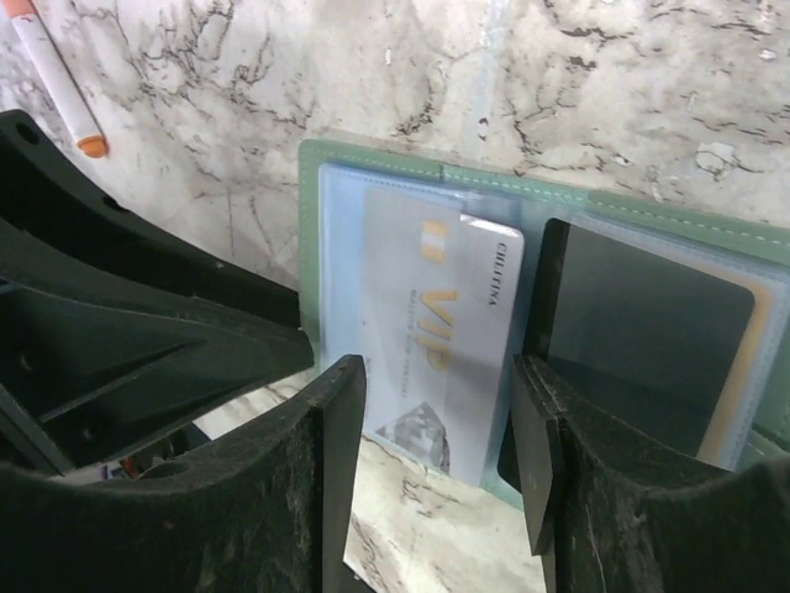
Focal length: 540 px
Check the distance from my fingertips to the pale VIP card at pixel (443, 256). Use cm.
About 3.1 centimetres
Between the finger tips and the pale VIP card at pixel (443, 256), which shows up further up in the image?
The pale VIP card at pixel (443, 256)
